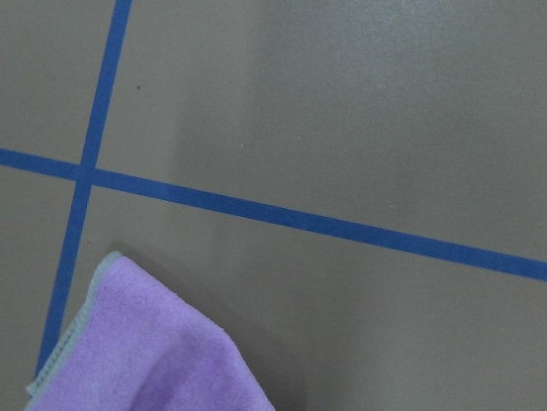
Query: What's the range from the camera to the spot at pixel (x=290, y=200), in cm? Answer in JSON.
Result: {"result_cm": 26.3}
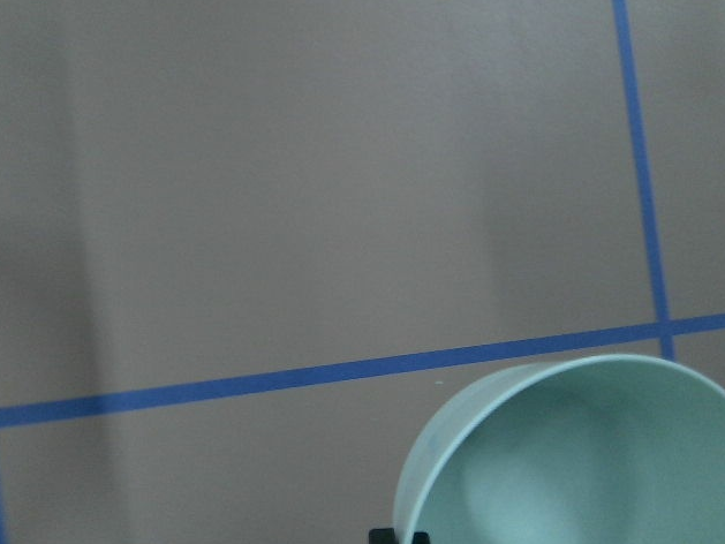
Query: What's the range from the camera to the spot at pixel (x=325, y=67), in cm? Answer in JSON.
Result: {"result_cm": 30.6}
